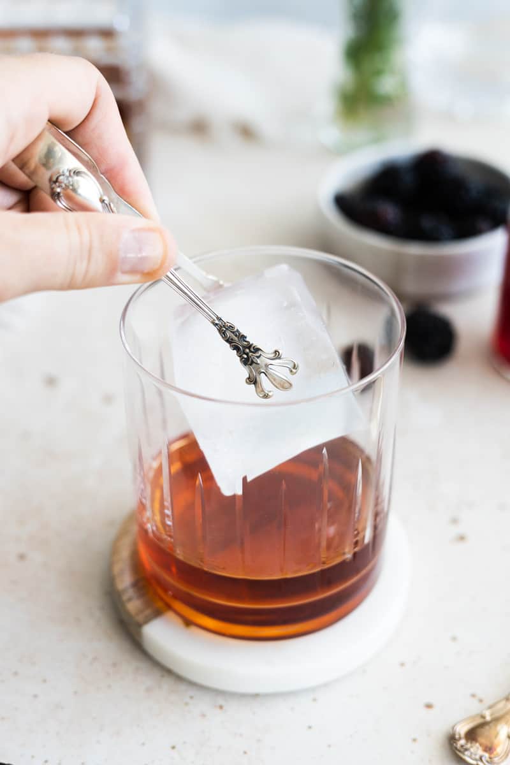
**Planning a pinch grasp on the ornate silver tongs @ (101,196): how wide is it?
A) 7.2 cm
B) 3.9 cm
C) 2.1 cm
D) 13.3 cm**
C

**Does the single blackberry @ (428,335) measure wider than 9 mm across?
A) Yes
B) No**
A

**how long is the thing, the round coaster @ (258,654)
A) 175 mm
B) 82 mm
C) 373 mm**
B

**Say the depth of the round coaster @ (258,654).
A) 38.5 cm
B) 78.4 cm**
A

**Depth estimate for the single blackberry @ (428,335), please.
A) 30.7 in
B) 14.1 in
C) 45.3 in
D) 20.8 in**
D

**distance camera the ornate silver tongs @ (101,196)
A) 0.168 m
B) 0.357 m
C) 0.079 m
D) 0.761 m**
B

